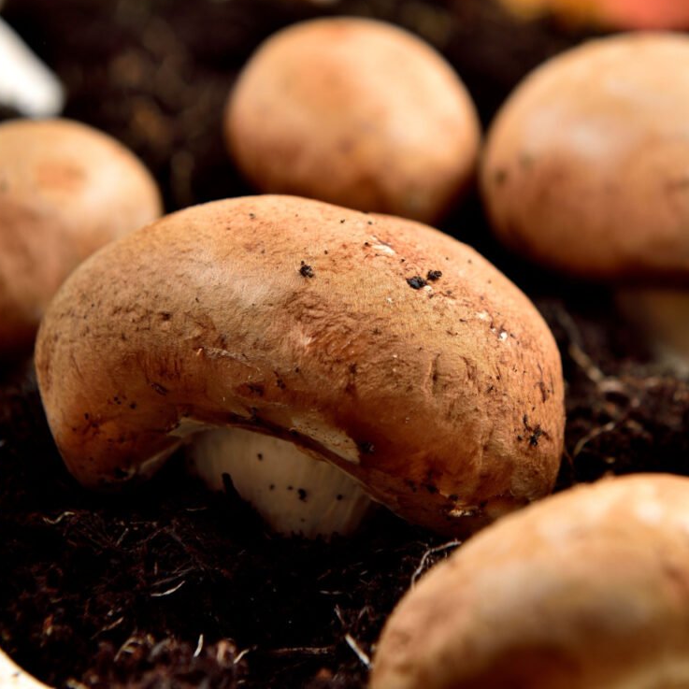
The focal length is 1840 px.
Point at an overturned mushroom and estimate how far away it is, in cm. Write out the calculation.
Pixel: (307, 366)
Opposite edges: (40, 330), (561, 403)
Apparent size = sqrt((561 - 40)^2 + (403 - 330)^2) = 526 px
Physical size ≈ 5.0 cm
Depth = focal length * physical size / apparent size = 1840 * 5.0 / 526 = 17.5 cm
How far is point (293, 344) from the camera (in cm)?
17.1
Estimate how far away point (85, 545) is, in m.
0.181
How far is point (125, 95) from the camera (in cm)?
26.2
